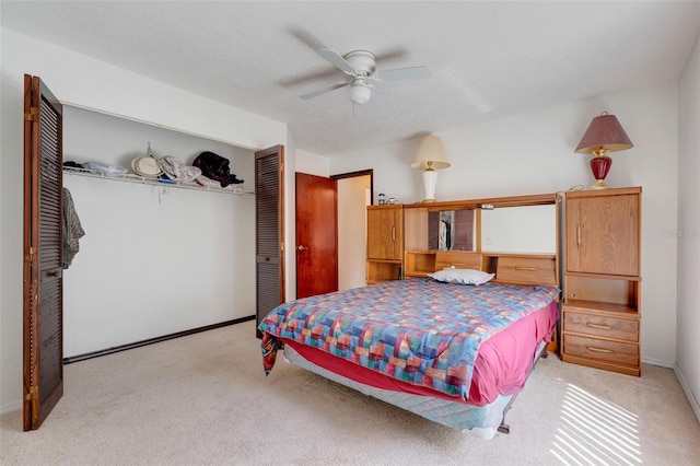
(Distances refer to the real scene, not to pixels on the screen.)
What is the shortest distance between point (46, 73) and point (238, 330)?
9.86 ft

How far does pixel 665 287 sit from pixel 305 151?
14.8ft

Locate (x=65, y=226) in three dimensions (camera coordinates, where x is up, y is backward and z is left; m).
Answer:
(0.05, -2.58, 2.22)

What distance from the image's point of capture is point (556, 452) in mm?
1731

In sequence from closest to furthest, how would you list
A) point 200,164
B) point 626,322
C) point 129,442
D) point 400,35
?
point 129,442 → point 400,35 → point 626,322 → point 200,164

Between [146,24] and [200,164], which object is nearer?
[146,24]

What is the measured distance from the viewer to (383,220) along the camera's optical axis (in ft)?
14.4

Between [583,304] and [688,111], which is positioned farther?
[583,304]

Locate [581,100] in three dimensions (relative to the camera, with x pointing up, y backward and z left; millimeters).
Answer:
(1306, -3256, -2274)

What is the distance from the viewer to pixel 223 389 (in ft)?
8.13

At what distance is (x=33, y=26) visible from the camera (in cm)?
215

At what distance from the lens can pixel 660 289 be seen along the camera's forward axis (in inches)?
115

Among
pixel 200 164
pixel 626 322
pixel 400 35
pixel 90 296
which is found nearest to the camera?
pixel 400 35

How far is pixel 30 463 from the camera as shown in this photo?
5.49 feet

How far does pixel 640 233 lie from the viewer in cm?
266

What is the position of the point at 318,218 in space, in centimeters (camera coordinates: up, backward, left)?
(23, -520, 49)

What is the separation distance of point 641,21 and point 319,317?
2748mm

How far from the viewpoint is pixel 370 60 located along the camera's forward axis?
2398mm

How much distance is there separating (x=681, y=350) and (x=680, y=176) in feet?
4.61

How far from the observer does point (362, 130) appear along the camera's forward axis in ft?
13.7

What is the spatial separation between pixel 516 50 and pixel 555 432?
8.23 ft

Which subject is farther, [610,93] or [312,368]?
[610,93]

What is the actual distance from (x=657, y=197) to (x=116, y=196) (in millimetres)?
5131
